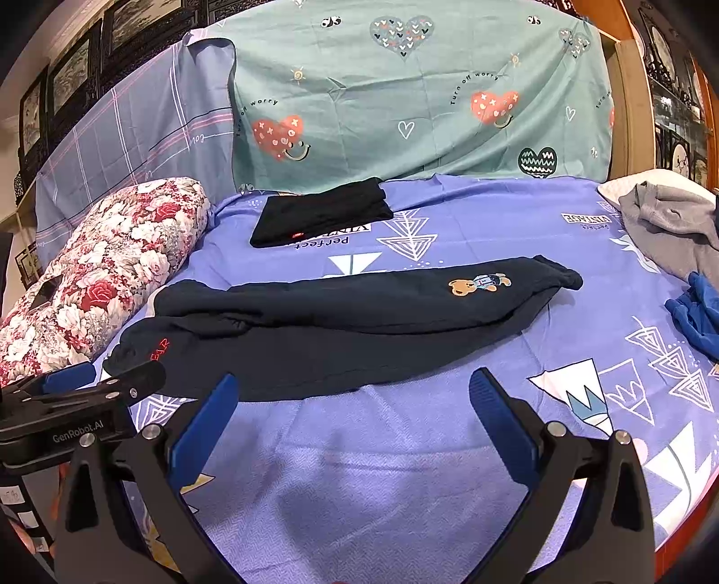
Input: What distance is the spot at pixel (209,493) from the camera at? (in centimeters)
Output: 15.0cm
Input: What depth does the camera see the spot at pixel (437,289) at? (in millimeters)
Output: 335mm
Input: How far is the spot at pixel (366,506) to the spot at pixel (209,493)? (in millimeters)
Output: 122mm
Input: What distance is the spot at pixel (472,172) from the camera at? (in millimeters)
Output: 650mm
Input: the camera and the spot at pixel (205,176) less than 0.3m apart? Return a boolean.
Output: False
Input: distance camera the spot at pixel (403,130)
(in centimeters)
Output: 61.1cm
